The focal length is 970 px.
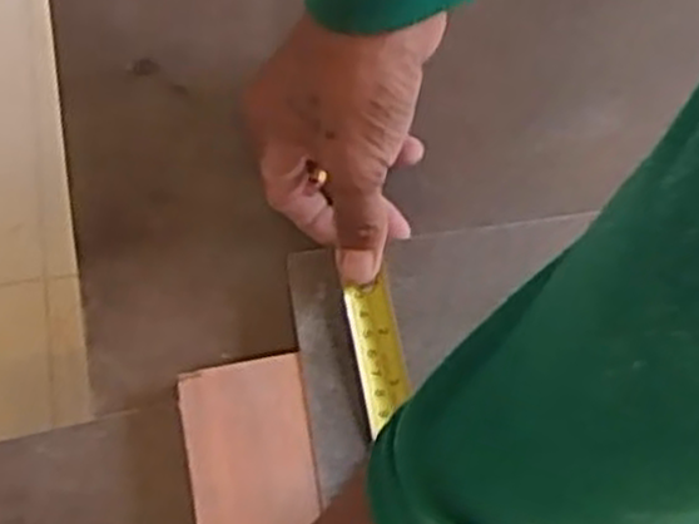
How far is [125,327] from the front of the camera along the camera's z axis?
498 millimetres

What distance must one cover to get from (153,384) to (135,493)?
0.055 meters

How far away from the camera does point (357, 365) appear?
1.544 feet

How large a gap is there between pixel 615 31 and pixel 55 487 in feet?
1.231

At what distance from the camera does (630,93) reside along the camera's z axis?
20.39 inches

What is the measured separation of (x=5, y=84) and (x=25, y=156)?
7.3cm

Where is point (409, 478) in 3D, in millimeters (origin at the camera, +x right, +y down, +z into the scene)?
(18, 66, 290)

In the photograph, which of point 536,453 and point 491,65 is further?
point 491,65

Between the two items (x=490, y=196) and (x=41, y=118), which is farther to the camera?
(x=41, y=118)

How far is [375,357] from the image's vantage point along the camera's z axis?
0.471m

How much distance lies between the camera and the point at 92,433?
483 millimetres

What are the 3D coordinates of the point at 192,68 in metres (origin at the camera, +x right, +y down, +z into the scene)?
(-0.083, -0.103, 0.526)

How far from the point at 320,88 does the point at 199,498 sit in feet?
0.650

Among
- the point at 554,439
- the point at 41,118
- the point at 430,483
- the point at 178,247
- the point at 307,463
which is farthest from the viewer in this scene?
the point at 41,118

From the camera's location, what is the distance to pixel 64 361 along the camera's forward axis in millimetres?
822

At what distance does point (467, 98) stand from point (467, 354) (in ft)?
0.900

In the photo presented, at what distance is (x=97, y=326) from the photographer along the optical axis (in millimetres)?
495

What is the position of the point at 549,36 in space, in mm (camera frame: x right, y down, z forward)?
(109, -122, 530)

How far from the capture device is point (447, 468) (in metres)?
0.271

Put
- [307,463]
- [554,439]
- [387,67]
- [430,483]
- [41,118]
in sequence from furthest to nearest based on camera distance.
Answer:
1. [41,118]
2. [307,463]
3. [387,67]
4. [430,483]
5. [554,439]

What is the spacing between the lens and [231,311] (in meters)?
0.502

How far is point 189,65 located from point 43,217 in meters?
0.359

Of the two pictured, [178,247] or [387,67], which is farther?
[178,247]
